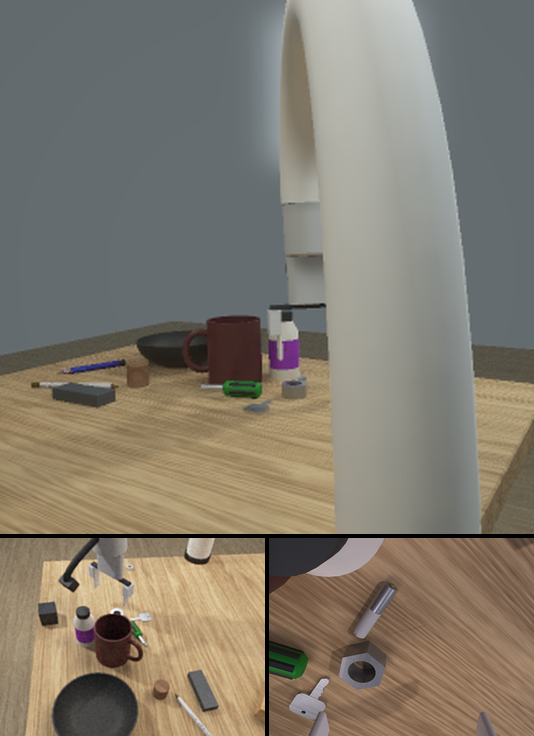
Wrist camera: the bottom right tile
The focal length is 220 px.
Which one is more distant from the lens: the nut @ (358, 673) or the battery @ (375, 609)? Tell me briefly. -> Farther: the nut
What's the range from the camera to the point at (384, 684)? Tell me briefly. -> Close to 8 in.
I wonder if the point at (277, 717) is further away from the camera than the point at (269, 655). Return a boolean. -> True
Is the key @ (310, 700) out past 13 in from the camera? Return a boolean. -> False
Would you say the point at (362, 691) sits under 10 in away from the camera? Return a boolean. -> True
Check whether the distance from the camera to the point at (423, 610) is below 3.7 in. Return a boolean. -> False
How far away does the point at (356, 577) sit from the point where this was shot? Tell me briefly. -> Approximately 6 in.
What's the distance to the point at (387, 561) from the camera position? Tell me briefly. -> It's 6 in away.
